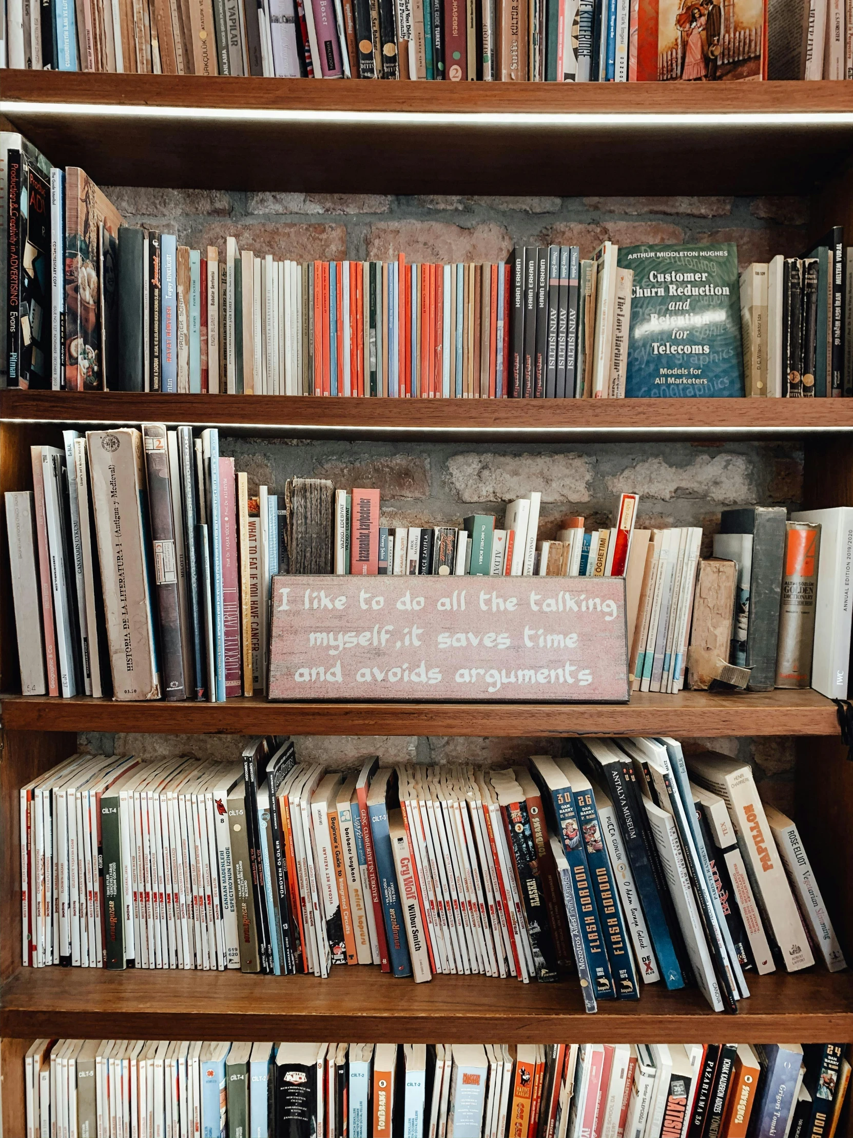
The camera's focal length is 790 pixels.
Query: What would you say the width of the teal book cover is? Reply in plain English.
Result: It's about 129 mm across.
Query: How far into the scene is the blue book spine at (217, 567), counting from the camera? Reply in plain English.
Result: Depth: 868 mm.
Query: Tell me if the black book spine at (165, 557) would slide into a 13 mm opening without touching the sides. Answer yes or no.
Result: no
Query: Can you tell how far the teal book cover is from the camera? Reply in plain English.
Result: About 942 mm.
Query: How much is the distance from the pink wooden sign at (447, 641) to the teal book cover at (683, 321)? Reply in plain English.
Result: Roughly 475 mm.
